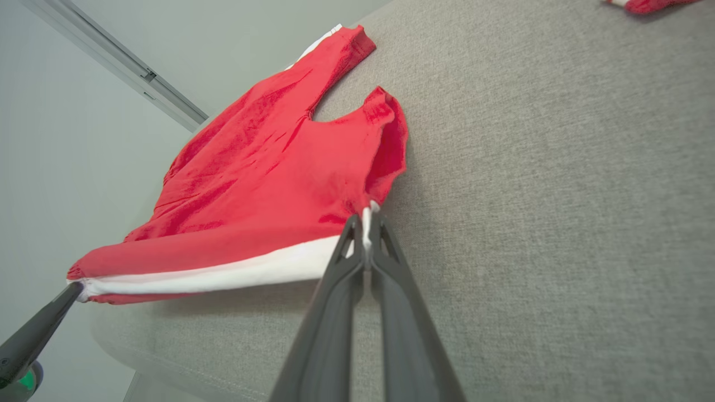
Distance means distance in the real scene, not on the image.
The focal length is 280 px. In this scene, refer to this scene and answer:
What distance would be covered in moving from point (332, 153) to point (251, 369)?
16.2cm

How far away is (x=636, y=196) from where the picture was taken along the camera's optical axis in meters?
0.107

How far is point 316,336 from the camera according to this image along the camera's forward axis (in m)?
0.060

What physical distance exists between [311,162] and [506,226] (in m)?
0.127

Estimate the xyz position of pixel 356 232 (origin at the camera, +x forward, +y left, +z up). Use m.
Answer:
(0.098, 0.000, -0.012)

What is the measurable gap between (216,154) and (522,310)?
1.050ft

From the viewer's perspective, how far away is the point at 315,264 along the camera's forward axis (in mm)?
137

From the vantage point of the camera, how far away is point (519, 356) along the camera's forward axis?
4.34 inches

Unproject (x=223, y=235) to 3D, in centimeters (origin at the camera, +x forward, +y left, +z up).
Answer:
(18.7, 9.0, -2.5)

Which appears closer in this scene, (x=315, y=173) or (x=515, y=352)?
(x=515, y=352)

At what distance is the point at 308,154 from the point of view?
0.200m

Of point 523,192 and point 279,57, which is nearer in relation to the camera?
point 523,192

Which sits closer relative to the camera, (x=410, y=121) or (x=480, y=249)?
(x=480, y=249)

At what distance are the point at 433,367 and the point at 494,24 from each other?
23.5 centimetres

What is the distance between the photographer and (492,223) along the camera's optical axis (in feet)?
0.439

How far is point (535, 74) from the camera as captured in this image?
0.157 meters

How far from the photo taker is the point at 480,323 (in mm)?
121

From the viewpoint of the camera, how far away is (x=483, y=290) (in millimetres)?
125

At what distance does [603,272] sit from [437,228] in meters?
0.070

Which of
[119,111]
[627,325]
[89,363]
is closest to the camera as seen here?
[627,325]

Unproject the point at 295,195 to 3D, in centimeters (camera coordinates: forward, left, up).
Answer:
(20.5, 4.5, 0.2)

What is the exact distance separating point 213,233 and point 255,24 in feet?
2.715

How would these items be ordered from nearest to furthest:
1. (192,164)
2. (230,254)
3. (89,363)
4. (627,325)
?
1. (627,325)
2. (230,254)
3. (192,164)
4. (89,363)
